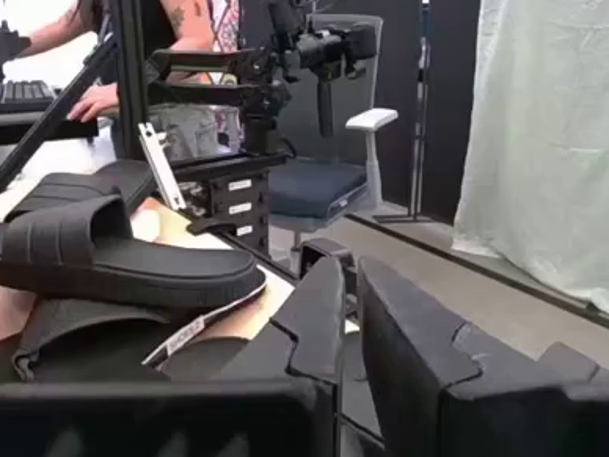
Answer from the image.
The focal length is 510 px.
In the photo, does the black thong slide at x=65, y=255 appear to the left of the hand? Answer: yep
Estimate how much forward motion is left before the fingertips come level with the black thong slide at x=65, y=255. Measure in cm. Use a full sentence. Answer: The fingertips would draw even with the black thong slide at x=65, y=255 after a forward move of 23.6 centimetres.
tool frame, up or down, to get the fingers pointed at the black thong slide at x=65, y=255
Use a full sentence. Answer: For pointing at the black thong slide at x=65, y=255, the required vertical shift in gripper coordinates is down.
